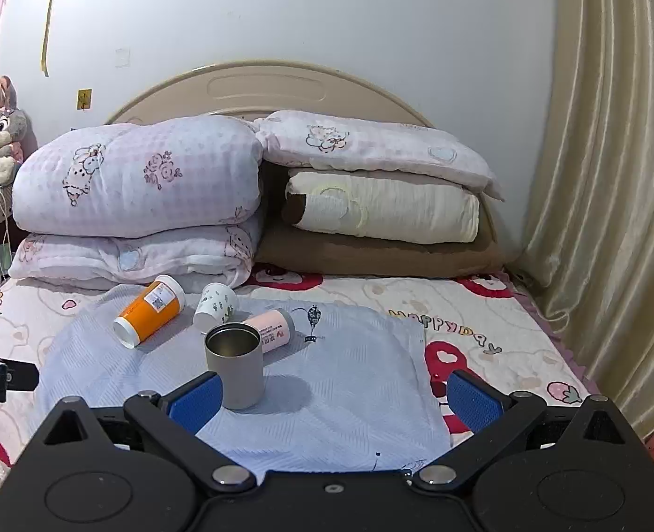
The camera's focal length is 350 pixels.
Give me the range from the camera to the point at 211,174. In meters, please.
0.659

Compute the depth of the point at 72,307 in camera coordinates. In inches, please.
25.5

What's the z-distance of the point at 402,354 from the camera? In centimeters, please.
60.6

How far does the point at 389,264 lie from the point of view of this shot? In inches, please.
34.5

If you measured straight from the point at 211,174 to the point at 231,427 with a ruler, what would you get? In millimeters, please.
475

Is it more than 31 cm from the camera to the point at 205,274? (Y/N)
Y

